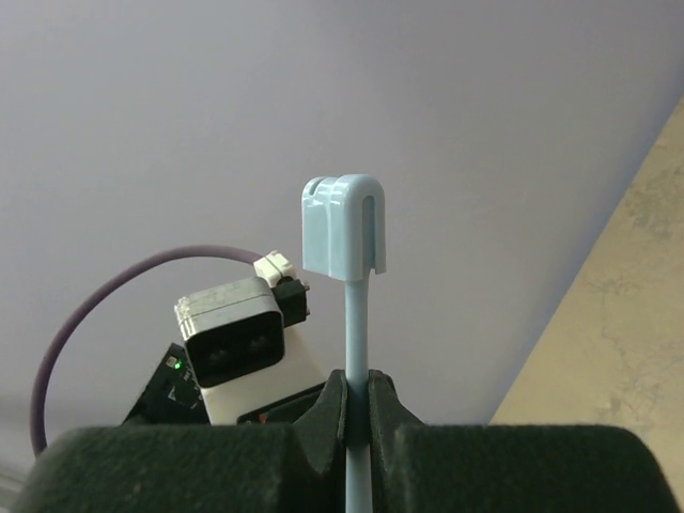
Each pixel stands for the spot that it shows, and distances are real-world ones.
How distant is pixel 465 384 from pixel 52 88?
681mm

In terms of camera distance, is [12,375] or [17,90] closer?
[17,90]

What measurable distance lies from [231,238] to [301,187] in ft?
0.382

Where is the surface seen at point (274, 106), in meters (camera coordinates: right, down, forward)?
(-0.087, -0.194, 0.608)

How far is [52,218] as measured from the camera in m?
0.598

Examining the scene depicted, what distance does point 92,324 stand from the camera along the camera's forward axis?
0.622 meters

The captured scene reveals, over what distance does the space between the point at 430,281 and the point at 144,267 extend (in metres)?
0.386

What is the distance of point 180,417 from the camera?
26.5 centimetres

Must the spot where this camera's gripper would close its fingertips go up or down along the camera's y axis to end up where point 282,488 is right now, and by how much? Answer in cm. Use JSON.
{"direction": "up", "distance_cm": 1.7}

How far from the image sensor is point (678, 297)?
48.9 centimetres

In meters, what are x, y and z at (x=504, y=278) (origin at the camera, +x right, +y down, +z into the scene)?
(0.244, 0.033, 0.679)

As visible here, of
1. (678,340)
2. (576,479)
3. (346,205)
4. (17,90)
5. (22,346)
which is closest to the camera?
(576,479)

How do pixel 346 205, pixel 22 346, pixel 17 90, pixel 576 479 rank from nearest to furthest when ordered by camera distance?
1. pixel 576 479
2. pixel 346 205
3. pixel 17 90
4. pixel 22 346

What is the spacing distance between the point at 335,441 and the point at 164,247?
58.4 centimetres

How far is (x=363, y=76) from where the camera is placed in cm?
61.3

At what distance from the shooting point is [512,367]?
703mm

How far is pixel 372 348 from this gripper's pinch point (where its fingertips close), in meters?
0.541

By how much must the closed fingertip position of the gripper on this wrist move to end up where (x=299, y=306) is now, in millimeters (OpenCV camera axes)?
(-25, -15, 69)

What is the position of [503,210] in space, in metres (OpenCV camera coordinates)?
(0.235, -0.067, 0.662)

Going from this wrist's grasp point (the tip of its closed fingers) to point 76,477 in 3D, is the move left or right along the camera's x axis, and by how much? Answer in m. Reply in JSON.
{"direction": "left", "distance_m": 0.024}

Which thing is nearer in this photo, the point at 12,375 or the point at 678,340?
the point at 678,340

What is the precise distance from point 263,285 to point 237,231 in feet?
1.412

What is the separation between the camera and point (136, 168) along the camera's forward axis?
1.970 ft

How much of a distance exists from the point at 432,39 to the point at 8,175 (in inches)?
22.15

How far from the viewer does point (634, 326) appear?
0.527 m

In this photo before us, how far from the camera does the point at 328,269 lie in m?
0.128

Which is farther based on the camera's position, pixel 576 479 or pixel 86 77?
pixel 86 77
